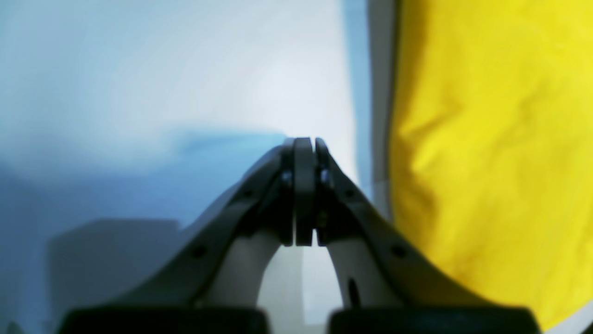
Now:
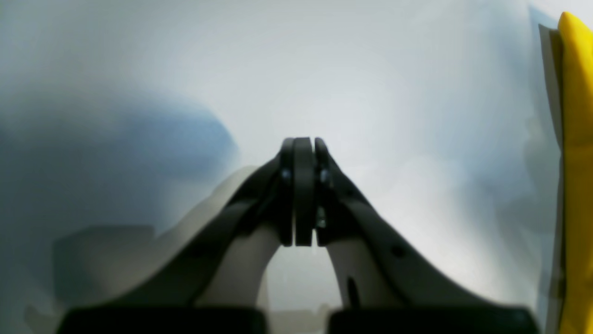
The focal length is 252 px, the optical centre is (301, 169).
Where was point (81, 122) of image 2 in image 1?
out of view
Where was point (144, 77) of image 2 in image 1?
out of view
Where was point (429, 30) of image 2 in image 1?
out of view
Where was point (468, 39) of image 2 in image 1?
out of view
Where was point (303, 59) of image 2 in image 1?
out of view
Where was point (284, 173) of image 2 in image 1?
on the gripper
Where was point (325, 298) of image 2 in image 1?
out of view
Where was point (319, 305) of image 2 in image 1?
out of view
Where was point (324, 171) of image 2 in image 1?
on the gripper
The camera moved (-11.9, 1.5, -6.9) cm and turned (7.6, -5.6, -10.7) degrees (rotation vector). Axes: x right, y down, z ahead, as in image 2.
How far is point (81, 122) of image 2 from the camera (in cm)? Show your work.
Match in image 1: out of view, so can't triangulate
Depth by eye ≈ 14.2 cm
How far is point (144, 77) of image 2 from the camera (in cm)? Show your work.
Match in image 1: out of view, so can't triangulate
Depth by eye ≈ 14.7 cm
